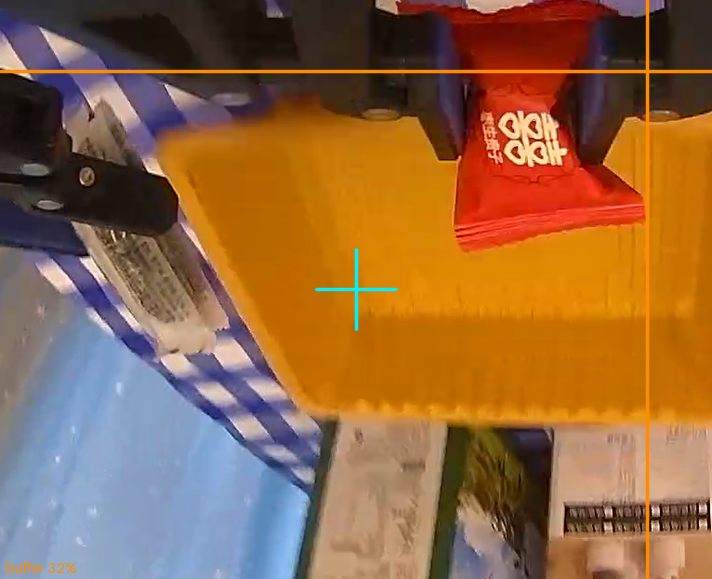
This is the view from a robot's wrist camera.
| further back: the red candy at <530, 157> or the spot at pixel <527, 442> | spot at pixel <527, 442> |
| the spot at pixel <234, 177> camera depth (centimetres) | 34 |
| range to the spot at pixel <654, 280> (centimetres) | 37 |
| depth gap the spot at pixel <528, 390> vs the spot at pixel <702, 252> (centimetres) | 5 |
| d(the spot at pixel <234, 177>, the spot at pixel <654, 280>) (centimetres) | 24 |
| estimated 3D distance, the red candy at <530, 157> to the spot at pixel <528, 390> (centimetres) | 27 |
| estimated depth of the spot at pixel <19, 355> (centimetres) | 118 |
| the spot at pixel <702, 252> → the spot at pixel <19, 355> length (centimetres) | 118 |
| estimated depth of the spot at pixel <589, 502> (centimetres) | 48 |
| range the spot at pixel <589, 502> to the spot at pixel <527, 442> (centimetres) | 8 |
